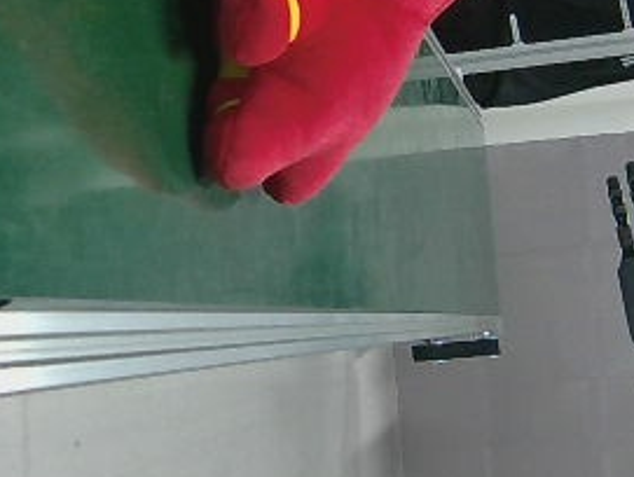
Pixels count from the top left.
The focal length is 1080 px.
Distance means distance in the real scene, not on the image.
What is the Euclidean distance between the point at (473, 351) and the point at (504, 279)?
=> around 292 millimetres
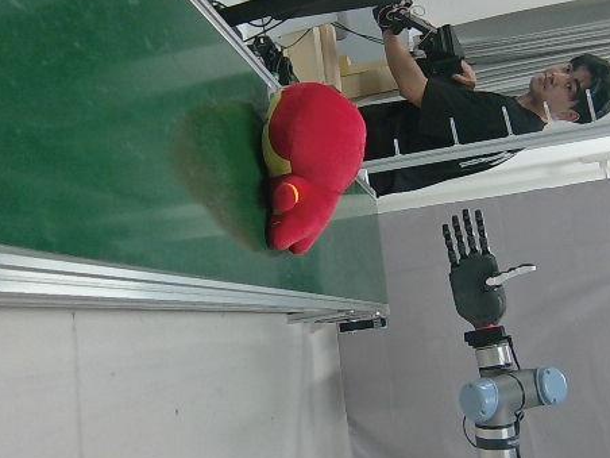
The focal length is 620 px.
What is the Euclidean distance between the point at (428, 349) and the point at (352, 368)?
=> around 219 millimetres
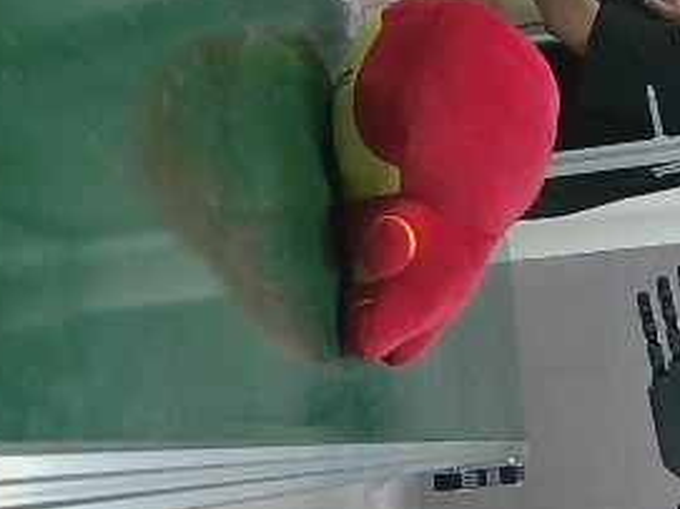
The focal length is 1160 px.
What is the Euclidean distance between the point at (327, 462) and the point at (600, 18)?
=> around 1561 millimetres
